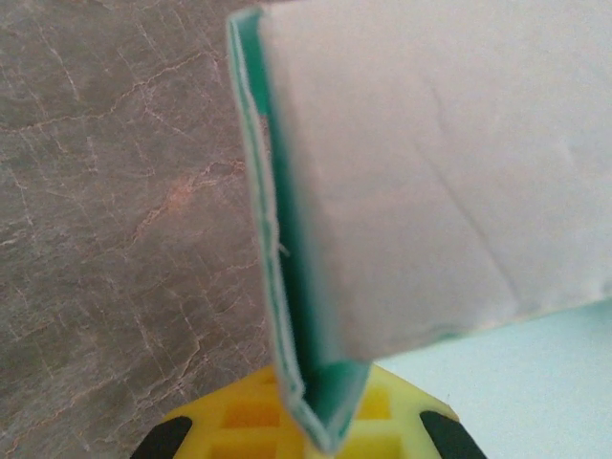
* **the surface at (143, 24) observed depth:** 0.186 m.
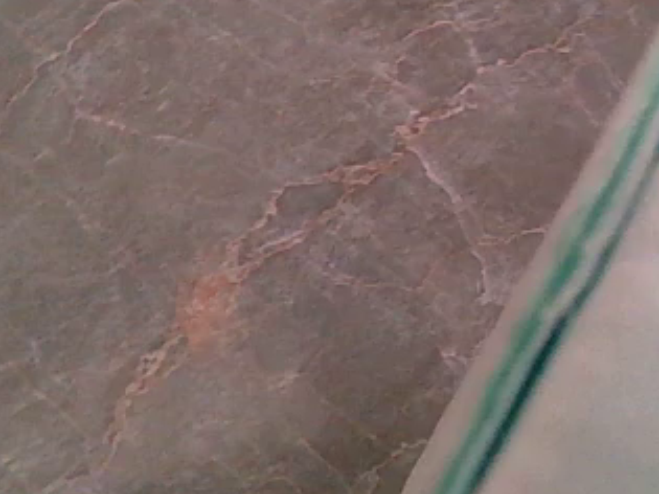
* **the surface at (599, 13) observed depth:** 0.229 m.
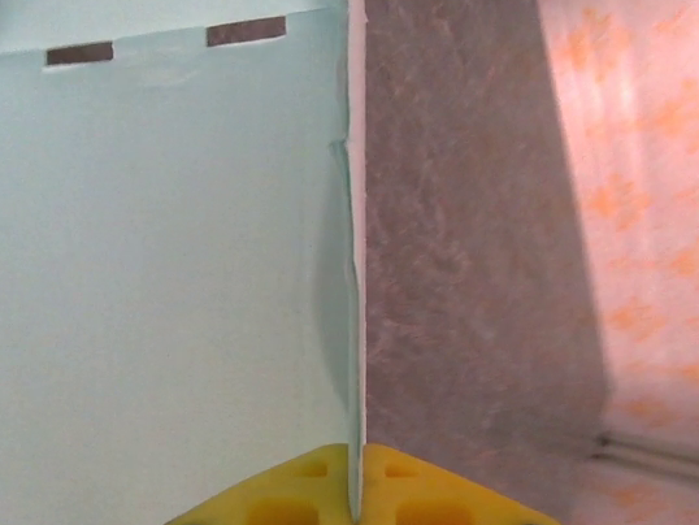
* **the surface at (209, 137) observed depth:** 0.164 m.
